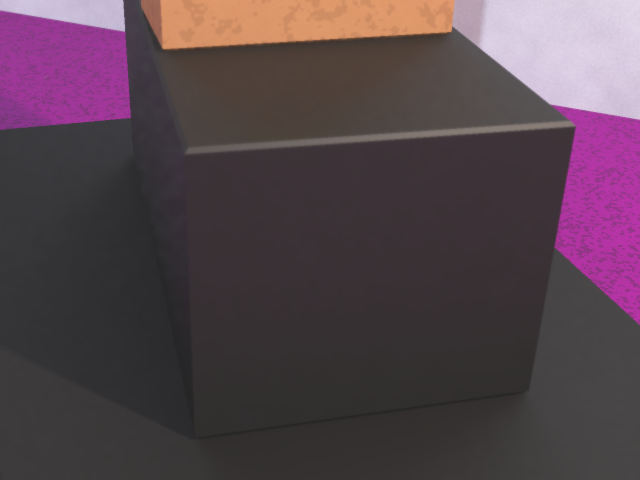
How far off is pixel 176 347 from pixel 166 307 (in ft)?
0.067

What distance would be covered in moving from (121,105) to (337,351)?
0.249 meters

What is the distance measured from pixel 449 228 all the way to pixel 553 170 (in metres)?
0.022

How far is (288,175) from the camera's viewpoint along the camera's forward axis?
0.163 meters

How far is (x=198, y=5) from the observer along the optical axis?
0.195 meters

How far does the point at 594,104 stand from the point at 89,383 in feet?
0.940

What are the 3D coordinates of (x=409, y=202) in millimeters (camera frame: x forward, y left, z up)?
(171, -16, 7)

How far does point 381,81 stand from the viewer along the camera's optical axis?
0.187 meters

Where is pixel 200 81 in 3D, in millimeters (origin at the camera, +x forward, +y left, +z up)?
(184, 23, 30)

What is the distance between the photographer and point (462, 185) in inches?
6.79

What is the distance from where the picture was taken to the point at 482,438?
189mm

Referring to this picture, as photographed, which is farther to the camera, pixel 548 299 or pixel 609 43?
pixel 609 43

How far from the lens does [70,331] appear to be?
0.216 m

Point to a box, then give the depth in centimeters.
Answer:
(345, 222), 17.0 centimeters

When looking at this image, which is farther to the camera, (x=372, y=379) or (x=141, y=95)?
(x=141, y=95)

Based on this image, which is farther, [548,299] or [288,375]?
[548,299]

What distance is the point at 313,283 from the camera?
0.175 meters

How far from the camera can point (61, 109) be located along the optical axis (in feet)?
1.305
